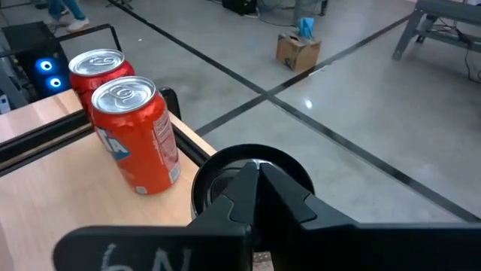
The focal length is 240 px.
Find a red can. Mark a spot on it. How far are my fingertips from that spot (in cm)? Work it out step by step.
Where the fingertips would meet: at (262, 174), depth ≈ 10.9 cm
Red can: at (129, 106), depth ≈ 20.4 cm
Ahead = object depth - fingertip depth = 20.4 - 10.9 = 9.5 cm
Right of the fingertips ≈ -10.2 cm
Down from the fingertips ≈ -4.1 cm
Distance = √(ahead² + right² + down²) = √(9.5² + (-10.2)² + (-4.1)²) = 14.5 cm
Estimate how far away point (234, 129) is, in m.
1.626
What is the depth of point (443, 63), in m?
2.269
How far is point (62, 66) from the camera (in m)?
1.518
